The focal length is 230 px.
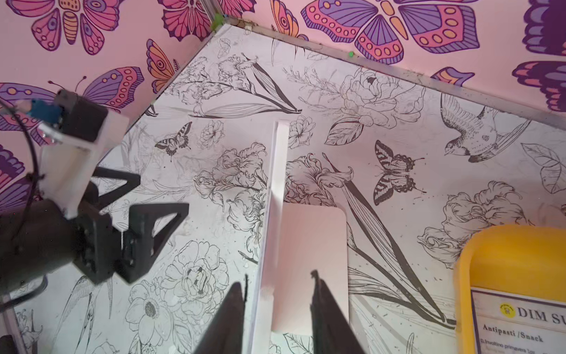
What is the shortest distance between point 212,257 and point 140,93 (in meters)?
0.47

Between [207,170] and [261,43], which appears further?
[261,43]

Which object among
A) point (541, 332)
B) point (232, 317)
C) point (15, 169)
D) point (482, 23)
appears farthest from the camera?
point (15, 169)

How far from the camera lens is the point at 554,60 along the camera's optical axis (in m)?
0.29

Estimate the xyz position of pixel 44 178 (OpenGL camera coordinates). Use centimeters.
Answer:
(-19.2, -0.1, -18.3)

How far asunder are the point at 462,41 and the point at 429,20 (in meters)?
0.06

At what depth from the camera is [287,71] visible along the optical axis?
476mm

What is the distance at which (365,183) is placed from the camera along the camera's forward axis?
1.168 ft

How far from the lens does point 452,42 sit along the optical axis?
347 millimetres

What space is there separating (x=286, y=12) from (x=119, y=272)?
0.53 m

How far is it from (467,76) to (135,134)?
647 millimetres

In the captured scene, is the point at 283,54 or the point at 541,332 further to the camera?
the point at 283,54

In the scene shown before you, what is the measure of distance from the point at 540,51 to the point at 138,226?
498mm

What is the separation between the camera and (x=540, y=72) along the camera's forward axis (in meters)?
0.31

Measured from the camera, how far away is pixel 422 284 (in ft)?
0.97

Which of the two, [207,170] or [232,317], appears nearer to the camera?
[232,317]

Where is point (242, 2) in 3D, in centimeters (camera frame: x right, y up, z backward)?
(-10.1, 40.1, -55.1)

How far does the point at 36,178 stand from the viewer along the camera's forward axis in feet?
0.58

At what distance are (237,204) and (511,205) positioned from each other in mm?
371

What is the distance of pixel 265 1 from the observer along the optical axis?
0.51 m

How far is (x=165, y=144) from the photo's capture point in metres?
0.48

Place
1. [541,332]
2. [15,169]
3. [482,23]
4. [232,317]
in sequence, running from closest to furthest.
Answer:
[232,317], [541,332], [482,23], [15,169]

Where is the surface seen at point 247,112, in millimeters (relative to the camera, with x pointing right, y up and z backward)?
(-71, 121, -461)
